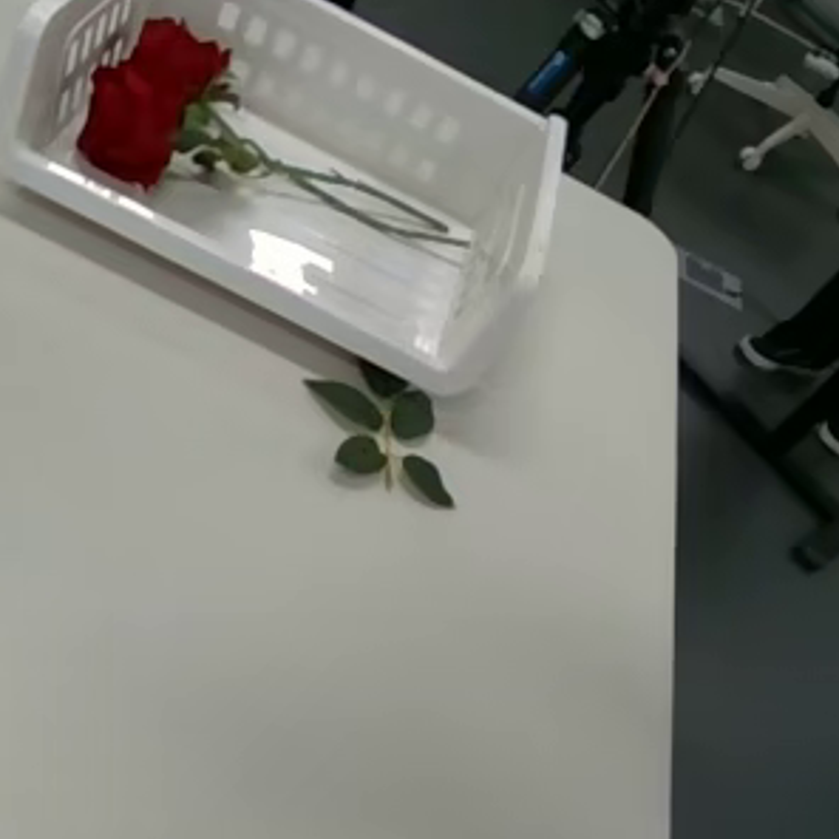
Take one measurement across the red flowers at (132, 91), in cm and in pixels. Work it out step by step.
Physical size ≈ 6.6 cm
Opposite edges: (98, 71), (183, 122)
Size in the image = √((183 − 98)² + (122 − 71)²) = 99 px
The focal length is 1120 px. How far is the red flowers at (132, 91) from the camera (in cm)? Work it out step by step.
Depth = focal length × physical size / size in the image = 1120 × 6.6 / 99 = 74.7 cm
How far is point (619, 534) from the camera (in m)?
0.78
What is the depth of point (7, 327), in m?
0.68
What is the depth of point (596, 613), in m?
0.71
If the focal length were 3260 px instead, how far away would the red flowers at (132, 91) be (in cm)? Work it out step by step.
Depth = focal length × physical size / size in the image = 3260 × 6.6 / 99 = 217.3 cm
